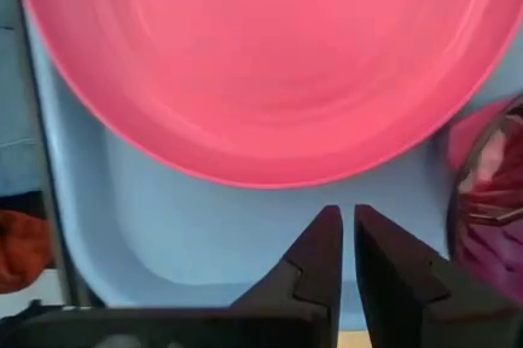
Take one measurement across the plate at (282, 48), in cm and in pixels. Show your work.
Actual size: about 21.8 cm
Edges: (54, 64), (497, 64)
Size in pixels = 497 - 54 = 443 px
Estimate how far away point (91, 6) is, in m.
0.21
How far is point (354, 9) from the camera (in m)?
0.21
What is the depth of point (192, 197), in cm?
23.8
